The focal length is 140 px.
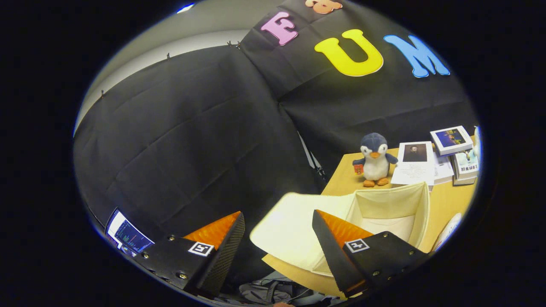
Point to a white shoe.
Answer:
[448,232]

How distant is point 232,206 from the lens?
0.72 m

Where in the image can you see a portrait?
(414, 163)

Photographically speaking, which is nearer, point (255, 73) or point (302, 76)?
point (302, 76)

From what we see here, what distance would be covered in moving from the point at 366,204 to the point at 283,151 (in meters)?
0.70

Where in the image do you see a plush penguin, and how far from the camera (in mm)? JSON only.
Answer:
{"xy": [374, 160], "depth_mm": 428}

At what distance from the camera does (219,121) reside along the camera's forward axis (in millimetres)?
701

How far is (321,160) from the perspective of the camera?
1.13 metres

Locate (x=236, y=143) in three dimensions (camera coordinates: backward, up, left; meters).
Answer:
(-0.763, 0.100, 0.230)

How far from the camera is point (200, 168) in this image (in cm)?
62.9

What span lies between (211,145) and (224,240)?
26.67 inches

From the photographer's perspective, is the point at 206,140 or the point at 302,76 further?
the point at 302,76

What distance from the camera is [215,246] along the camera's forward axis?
0.241 ft

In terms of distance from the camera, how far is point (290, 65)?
29.03 inches

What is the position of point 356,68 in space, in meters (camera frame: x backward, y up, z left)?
(-0.491, 0.542, -0.417)

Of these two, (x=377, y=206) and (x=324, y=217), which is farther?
(x=377, y=206)

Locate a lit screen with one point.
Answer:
(126,233)

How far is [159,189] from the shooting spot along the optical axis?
48.3 centimetres

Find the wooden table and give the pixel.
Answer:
(452,204)

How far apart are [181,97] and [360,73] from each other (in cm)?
96.8

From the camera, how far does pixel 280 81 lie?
873 millimetres

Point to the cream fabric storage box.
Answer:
(420, 204)

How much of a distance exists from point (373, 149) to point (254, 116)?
69.7 centimetres
